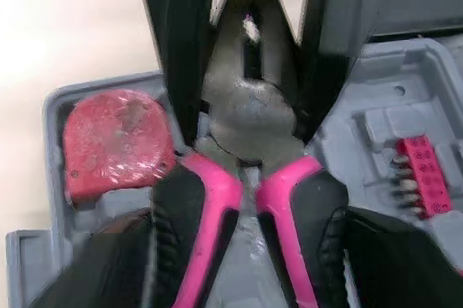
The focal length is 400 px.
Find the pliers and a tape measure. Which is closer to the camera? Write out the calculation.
Pliers: at (253, 117), depth ≈ 9.8 cm
Tape measure: at (117, 140), depth ≈ 22.0 cm
Depths: 9.8 < 22.0
Answer: pliers
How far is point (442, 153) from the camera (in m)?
0.23
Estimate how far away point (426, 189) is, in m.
0.22
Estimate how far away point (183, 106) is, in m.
0.10
